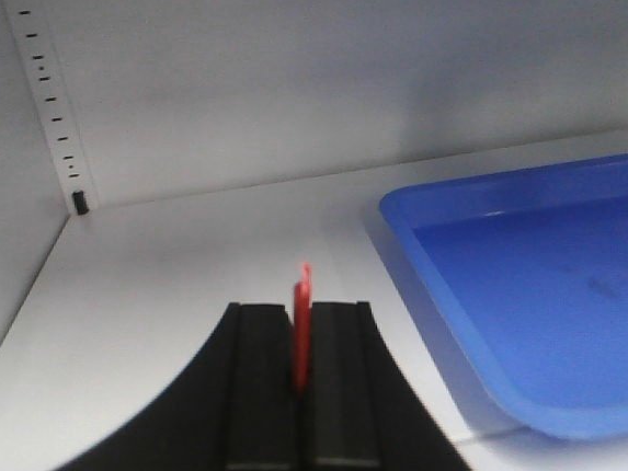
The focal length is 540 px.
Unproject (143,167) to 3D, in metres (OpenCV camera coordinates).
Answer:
(-0.174, -0.070, 0.545)

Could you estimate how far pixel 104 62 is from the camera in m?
0.490

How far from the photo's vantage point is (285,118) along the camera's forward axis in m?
0.546

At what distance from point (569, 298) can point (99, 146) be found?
432 millimetres

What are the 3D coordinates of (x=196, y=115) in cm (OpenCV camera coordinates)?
(-11.7, -11.9, 52.9)

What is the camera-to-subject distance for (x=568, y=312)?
0.344 meters

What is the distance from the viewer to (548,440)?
0.892 feet

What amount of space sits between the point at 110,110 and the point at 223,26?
0.135m

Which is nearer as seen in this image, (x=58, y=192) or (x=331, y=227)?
(x=331, y=227)

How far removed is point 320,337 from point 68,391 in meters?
0.284

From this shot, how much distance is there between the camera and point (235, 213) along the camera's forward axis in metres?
0.518

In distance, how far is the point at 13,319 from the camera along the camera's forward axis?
1.326 ft

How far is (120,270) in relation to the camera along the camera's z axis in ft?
1.471

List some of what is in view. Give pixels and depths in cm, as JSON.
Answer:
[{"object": "red spoon", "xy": [303, 294], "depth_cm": 10.3}]

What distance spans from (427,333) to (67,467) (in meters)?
0.297

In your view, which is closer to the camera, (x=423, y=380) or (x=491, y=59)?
(x=423, y=380)

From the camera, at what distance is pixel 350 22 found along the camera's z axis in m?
0.512
